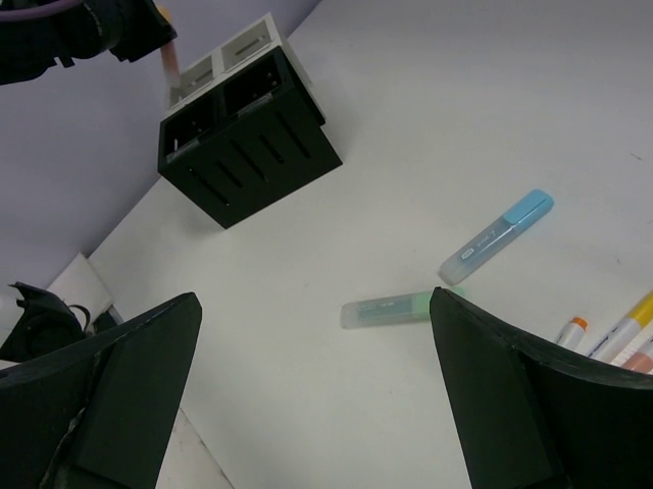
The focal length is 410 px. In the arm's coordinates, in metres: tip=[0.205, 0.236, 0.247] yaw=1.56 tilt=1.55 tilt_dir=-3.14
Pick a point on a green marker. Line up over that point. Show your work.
Green marker: at (398, 310)
Where the gripper would land: (450, 433)
Gap right in the picture ≈ -0.023 m
Gap up in the picture ≈ 0.104 m
Picture right, in the arm's axes = (cos(yaw), sin(yaw)) = (cos(1.56), sin(1.56)) = (0.011, 1.000)
Picture up, in the arm's axes = (-sin(yaw), cos(yaw)) = (-1.000, 0.011)
Move = gap right × picture right + gap up × picture up = -0.023 × (0.011, 1.000) + 0.104 × (-1.000, 0.011) = (-0.104, -0.022) m
Target = tip + move = (0.205, 0.236) + (-0.104, -0.022) = (0.101, 0.214) m
Distance to move = √((-0.104)² + (-0.022)²) = 0.106 m
Lined up before the move (within 0.02 m)? 0.106 ≥ 0.02, so no
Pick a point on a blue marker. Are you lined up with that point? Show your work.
Blue marker: at (497, 235)
Where the gripper would land: (450, 433)
Gap right in the picture ≈ 0.076 m
Gap up in the picture ≈ 0.152 m
Picture right, in the arm's axes = (cos(yaw), sin(yaw)) = (cos(1.56), sin(1.56)) = (0.011, 1.000)
Picture up, in the arm's axes = (-sin(yaw), cos(yaw)) = (-1.000, 0.011)
Move = gap right × picture right + gap up × picture up = 0.076 × (0.011, 1.000) + 0.152 × (-1.000, 0.011) = (-0.151, 0.078) m
Target = tip + move = (0.205, 0.236) + (-0.151, 0.078) = (0.054, 0.314) m
Distance to move = √((-0.151)² + 0.078²) = 0.170 m
Lined up (within 0.02 m)? 0.170 ≥ 0.02, so no
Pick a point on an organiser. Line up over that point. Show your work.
Organiser: at (249, 148)
Where the gripper would land: (450, 433)
Gap right in the picture ≈ -0.147 m
Gap up in the picture ≈ 0.300 m
Picture right, in the arm's axes = (cos(yaw), sin(yaw)) = (cos(1.56), sin(1.56)) = (0.011, 1.000)
Picture up, in the arm's axes = (-sin(yaw), cos(yaw)) = (-1.000, 0.011)
Move = gap right × picture right + gap up × picture up = -0.147 × (0.011, 1.000) + 0.300 × (-1.000, 0.011) = (-0.302, -0.144) m
Target = tip + move = (0.205, 0.236) + (-0.302, -0.144) = (-0.097, 0.092) m
Distance to move = √((-0.302)² + (-0.144)²) = 0.335 m
Lined up before the move (within 0.02 m)? 0.335 ≥ 0.02, so no
